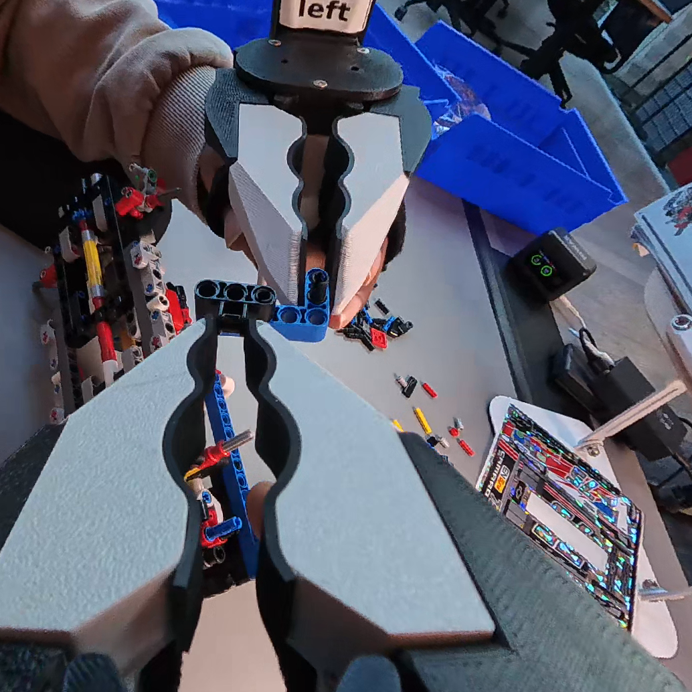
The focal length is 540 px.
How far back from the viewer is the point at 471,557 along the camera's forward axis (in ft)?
0.249

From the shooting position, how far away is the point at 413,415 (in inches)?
19.17

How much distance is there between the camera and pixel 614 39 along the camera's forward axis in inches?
150.03

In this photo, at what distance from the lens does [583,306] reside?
2510mm

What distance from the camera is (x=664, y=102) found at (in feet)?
17.114

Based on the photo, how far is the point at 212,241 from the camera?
45.1cm

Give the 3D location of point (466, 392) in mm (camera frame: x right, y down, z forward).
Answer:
(104, 48, 551)

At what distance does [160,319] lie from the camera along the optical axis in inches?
9.60

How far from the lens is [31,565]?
6.2 cm

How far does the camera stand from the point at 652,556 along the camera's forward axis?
592 mm
